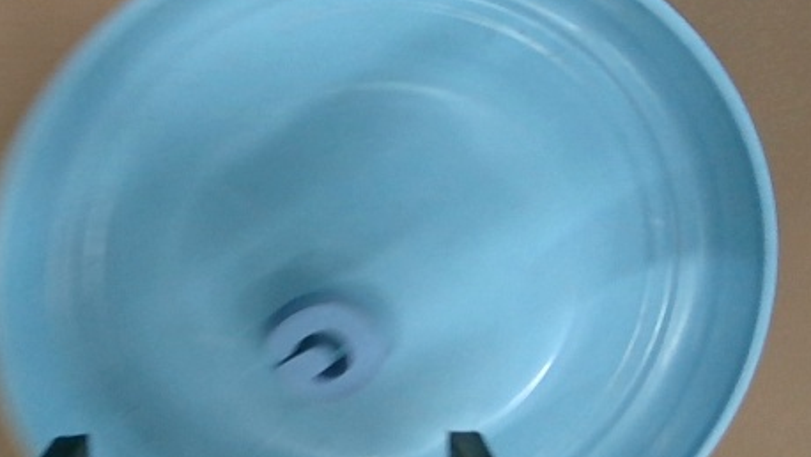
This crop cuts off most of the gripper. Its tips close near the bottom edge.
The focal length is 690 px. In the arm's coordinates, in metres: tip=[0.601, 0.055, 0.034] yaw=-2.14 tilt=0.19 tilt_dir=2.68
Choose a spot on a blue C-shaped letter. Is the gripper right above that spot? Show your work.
Blue C-shaped letter: at (330, 355)
Spot straight below the gripper: (272, 379)
Offset right in the picture ≈ 0.017 m
Offset up in the picture ≈ 0.009 m
Picture right, in the arm's axes = (cos(yaw), sin(yaw)) = (cos(-2.14), sin(-2.14)) = (-0.539, -0.842)
Picture up, in the arm's axes = (-sin(yaw), cos(yaw)) = (0.842, -0.539)
Move = offset right × picture right + offset up × picture up = 0.017 × (-0.539, -0.842) + 0.009 × (0.842, -0.539) = (-0.002, -0.019) m
Target = tip + move = (0.601, 0.055) + (-0.002, -0.019) = (0.599, 0.036) m
Length of the move = √((-0.002)² + (-0.019)²) = 0.019 m
Lined up (within 0.02 m)? 0.019 < 0.02, so yes
